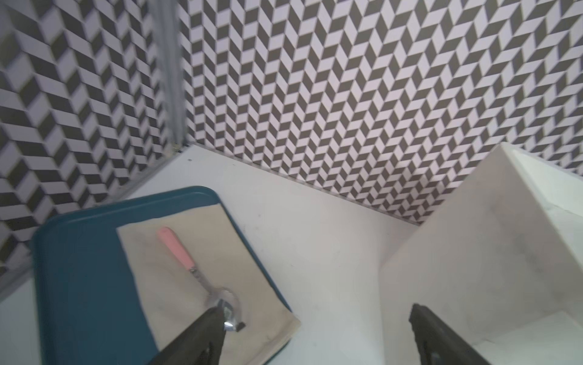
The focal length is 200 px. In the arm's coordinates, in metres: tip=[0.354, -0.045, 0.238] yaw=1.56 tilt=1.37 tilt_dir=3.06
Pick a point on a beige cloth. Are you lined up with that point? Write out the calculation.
Beige cloth: pixel (173, 295)
Spot straight below the gripper: below the picture
Gap right in the picture ≈ -0.117 m
Gap up in the picture ≈ 0.090 m
Picture right, in the arm's axes = (cos(yaw), sin(yaw)) = (cos(1.56), sin(1.56)) = (0.011, 1.000)
Picture up, in the arm's axes = (-sin(yaw), cos(yaw)) = (-1.000, 0.011)
Move = gap right × picture right + gap up × picture up = -0.117 × (0.011, 1.000) + 0.090 × (-1.000, 0.011) = (-0.091, -0.116) m
Target = tip + move = (0.354, -0.045) + (-0.091, -0.116) = (0.263, -0.161) m
Distance to move = √((-0.091)² + (-0.116)²) = 0.147 m
Lined up (within 0.02 m)? 0.147 ≥ 0.02, so no
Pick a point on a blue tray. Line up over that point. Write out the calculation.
Blue tray: pixel (92, 320)
Spot straight below the gripper: below the picture
Gap right in the picture ≈ -0.191 m
Gap up in the picture ≈ 0.058 m
Picture right, in the arm's axes = (cos(yaw), sin(yaw)) = (cos(1.56), sin(1.56)) = (0.011, 1.000)
Picture up, in the arm's axes = (-sin(yaw), cos(yaw)) = (-1.000, 0.011)
Move = gap right × picture right + gap up × picture up = -0.191 × (0.011, 1.000) + 0.058 × (-1.000, 0.011) = (-0.060, -0.190) m
Target = tip + move = (0.354, -0.045) + (-0.060, -0.190) = (0.294, -0.235) m
Distance to move = √((-0.060)² + (-0.190)²) = 0.199 m
Lined up before the move (within 0.02 m)? 0.199 ≥ 0.02, so no
